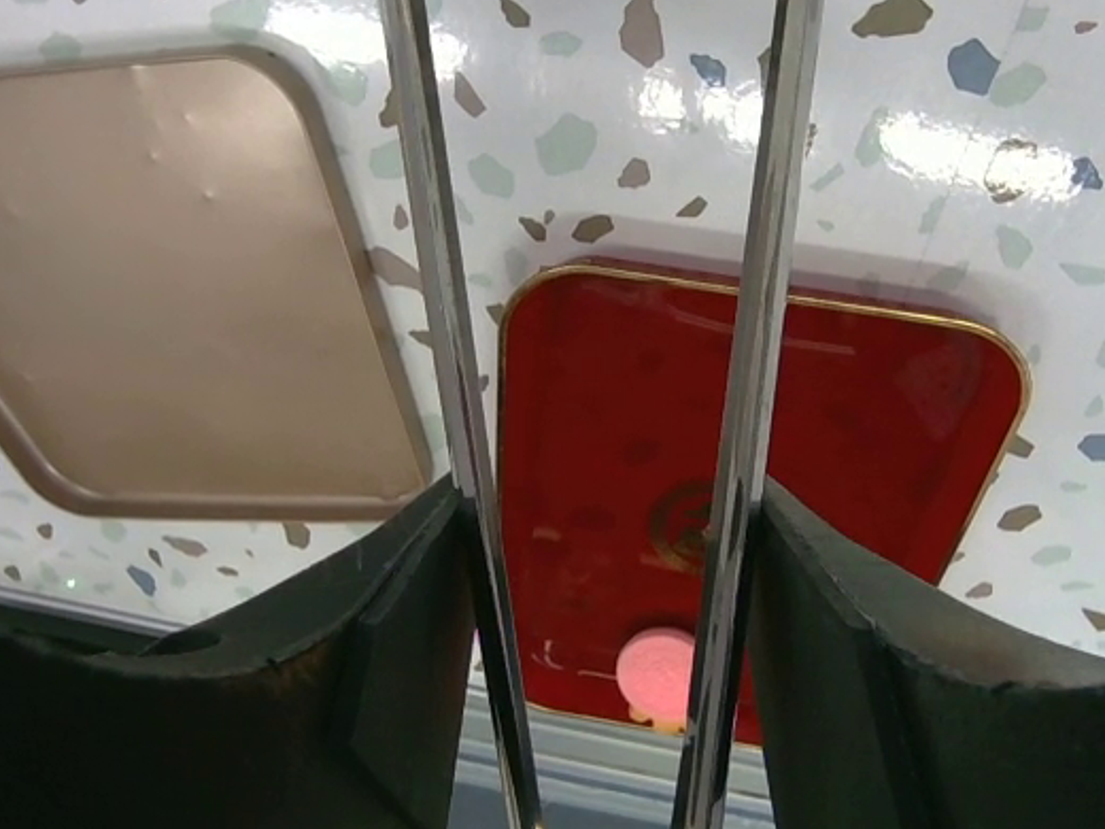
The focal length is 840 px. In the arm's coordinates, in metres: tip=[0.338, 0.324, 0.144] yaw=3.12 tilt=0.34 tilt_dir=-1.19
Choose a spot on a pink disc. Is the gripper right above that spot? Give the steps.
Pink disc: pixel (657, 655)
Going straight down, the gripper lands at: (670, 219)
Offset right in the picture ≈ 0.001 m
Offset up in the picture ≈ -0.198 m
Picture right, in the arm's axes = (cos(yaw), sin(yaw)) = (cos(3.12), sin(3.12)) = (-1.000, 0.022)
Picture up, in the arm's axes = (-sin(yaw), cos(yaw)) = (-0.022, -1.000)
Move = offset right * picture right + offset up * picture up = 0.001 * (-1.000, 0.022) + (-0.198) * (-0.022, -1.000) = (0.003, 0.198) m
Target = tip + move = (0.338, 0.324) + (0.003, 0.198) = (0.341, 0.522) m
Distance to move = sqrt(0.003^2 + 0.198^2) = 0.198 m
Lined up (within 0.02 m)? 0.198 >= 0.02, so no
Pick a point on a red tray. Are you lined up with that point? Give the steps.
Red tray: pixel (899, 407)
Going straight down, the gripper lands at: (670, 219)
Offset right in the picture ≈ 0.080 m
Offset up in the picture ≈ -0.064 m
Picture right, in the arm's axes = (cos(yaw), sin(yaw)) = (cos(3.12), sin(3.12)) = (-1.000, 0.022)
Picture up, in the arm's axes = (-sin(yaw), cos(yaw)) = (-0.022, -1.000)
Move = offset right * picture right + offset up * picture up = 0.080 * (-1.000, 0.022) + (-0.064) * (-0.022, -1.000) = (-0.079, 0.066) m
Target = tip + move = (0.338, 0.324) + (-0.079, 0.066) = (0.259, 0.390) m
Distance to move = sqrt((-0.079)^2 + 0.066^2) = 0.103 m
Lined up (within 0.02 m)? 0.103 >= 0.02, so no
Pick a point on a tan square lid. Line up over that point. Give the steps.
Tan square lid: pixel (154, 311)
Going straight down, the gripper lands at: (670, 219)
Offset right in the picture ≈ -0.188 m
Offset up in the picture ≈ -0.045 m
Picture right, in the arm's axes = (cos(yaw), sin(yaw)) = (cos(3.12), sin(3.12)) = (-1.000, 0.022)
Picture up, in the arm's axes = (-sin(yaw), cos(yaw)) = (-0.022, -1.000)
Move = offset right * picture right + offset up * picture up = -0.188 * (-1.000, 0.022) + (-0.045) * (-0.022, -1.000) = (0.189, 0.041) m
Target = tip + move = (0.338, 0.324) + (0.189, 0.041) = (0.527, 0.365) m
Distance to move = sqrt(0.189^2 + 0.041^2) = 0.193 m
Lined up already (within 0.02 m)? 0.193 >= 0.02, so no
